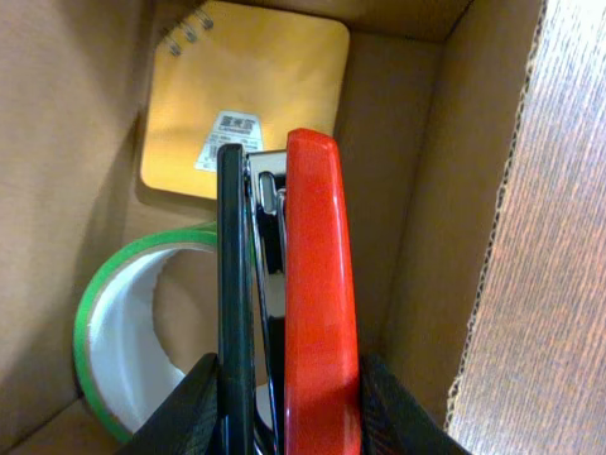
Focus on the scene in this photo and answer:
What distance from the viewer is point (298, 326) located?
78 mm

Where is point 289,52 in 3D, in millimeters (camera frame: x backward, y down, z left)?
(-164, -70, 5)

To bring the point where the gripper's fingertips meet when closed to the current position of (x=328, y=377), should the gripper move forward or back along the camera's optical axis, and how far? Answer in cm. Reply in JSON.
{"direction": "back", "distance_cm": 1.8}

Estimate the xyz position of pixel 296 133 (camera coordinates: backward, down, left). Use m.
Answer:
(-0.084, -0.019, 0.001)

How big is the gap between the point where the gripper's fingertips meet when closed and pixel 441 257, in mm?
55

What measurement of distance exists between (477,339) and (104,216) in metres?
0.176

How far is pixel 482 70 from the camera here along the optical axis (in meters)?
0.110

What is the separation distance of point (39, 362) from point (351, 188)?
14.1cm

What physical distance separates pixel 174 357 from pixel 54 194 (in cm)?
9.4

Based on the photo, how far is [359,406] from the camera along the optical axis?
0.079 meters

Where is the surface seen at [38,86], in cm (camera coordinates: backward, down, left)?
(-13.0, -4.5, 8.5)

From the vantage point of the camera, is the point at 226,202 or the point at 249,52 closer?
the point at 226,202

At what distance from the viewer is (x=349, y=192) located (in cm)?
18.1

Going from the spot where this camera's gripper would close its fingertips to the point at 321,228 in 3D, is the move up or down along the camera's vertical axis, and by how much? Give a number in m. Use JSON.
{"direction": "up", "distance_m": 0.034}

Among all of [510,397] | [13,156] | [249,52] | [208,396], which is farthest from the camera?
[510,397]

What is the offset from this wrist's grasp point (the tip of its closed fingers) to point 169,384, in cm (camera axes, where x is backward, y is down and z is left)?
(-8.7, 3.6, 5.7)

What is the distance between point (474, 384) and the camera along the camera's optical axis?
0.187 metres

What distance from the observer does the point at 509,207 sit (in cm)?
17.8

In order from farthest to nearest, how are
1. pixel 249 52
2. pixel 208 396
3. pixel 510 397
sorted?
pixel 510 397, pixel 249 52, pixel 208 396

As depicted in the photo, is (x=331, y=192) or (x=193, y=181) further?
(x=193, y=181)

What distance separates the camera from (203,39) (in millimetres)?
166

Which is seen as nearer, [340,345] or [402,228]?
[340,345]

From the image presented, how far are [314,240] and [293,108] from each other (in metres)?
0.101

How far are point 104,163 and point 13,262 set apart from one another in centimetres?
5.7

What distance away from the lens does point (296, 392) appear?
0.251 feet

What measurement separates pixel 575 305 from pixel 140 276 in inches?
7.28

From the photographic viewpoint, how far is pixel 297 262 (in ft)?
0.260
